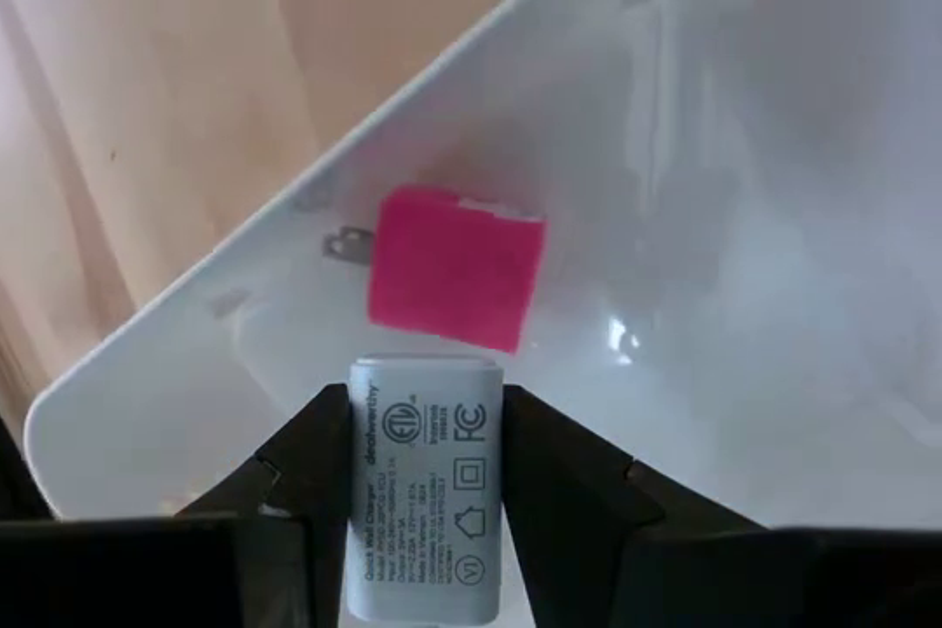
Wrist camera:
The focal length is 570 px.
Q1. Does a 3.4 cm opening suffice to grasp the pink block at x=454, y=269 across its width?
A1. no

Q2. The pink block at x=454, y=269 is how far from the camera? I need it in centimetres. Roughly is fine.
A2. approx. 15 cm

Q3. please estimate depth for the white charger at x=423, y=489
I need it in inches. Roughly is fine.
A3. approx. 4 in

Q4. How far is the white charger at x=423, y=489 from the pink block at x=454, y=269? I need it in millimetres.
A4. approx. 70 mm

